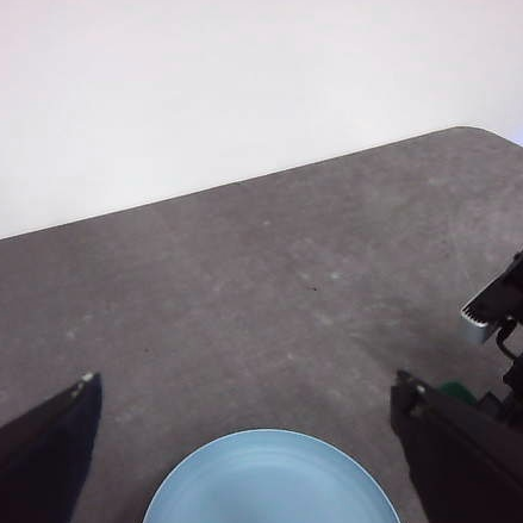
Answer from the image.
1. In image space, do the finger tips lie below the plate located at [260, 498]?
no
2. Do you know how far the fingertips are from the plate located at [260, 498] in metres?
0.362
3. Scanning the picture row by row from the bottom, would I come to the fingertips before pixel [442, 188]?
yes
